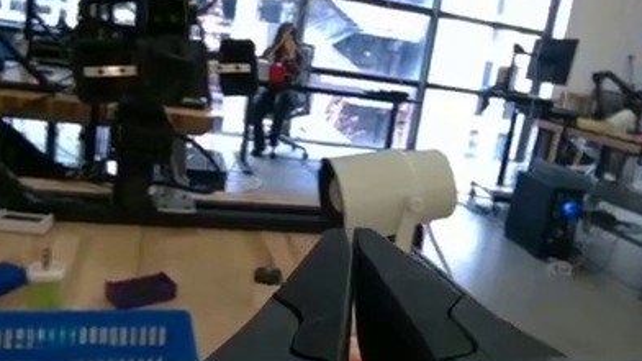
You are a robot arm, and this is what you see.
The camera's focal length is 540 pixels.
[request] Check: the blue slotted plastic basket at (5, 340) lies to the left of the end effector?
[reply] Yes
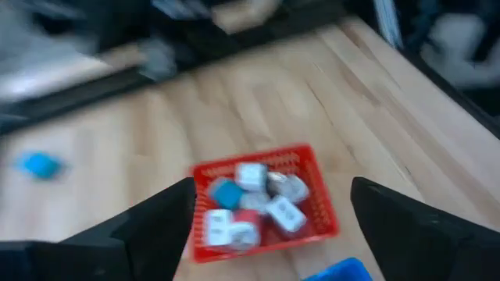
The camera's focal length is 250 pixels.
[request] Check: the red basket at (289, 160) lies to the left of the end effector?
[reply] No
